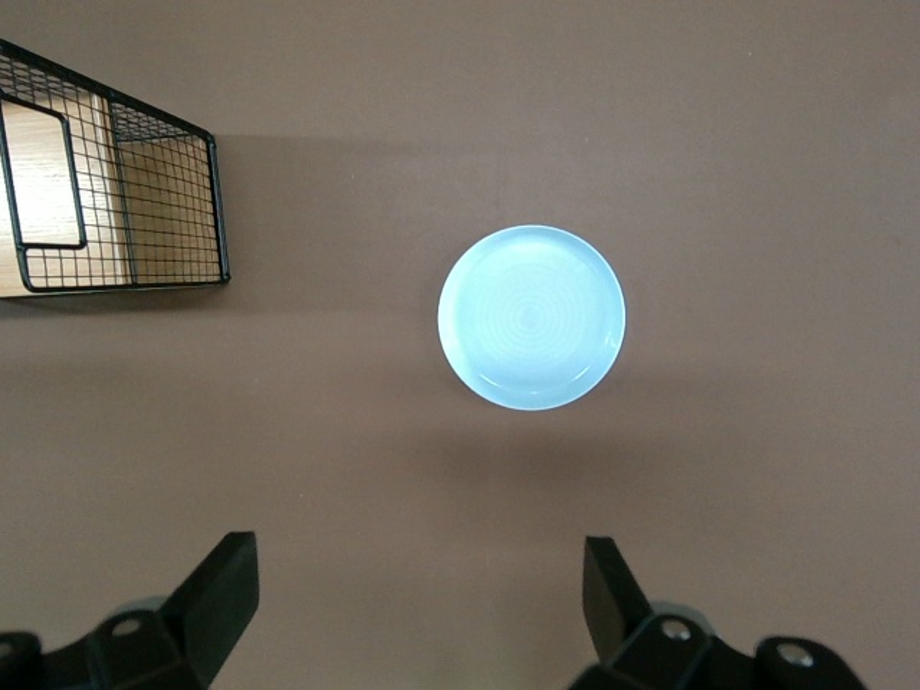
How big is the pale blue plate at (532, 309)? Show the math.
True size ≈ 18.4 cm
Edge pixels: (439, 318), (624, 318)
Size in the image = 624 - 439 = 185 px
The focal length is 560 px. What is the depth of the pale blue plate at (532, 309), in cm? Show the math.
Distance = focal length · true size / size in the image = 560 · 18.4 / 185 = 55.7 cm
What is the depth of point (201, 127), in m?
0.581
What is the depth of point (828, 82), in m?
0.508
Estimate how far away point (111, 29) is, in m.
0.575
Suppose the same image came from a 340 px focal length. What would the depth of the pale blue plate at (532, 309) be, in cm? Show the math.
Distance = focal length · true size / size in the image = 340 · 18.4 / 185 = 33.8 cm
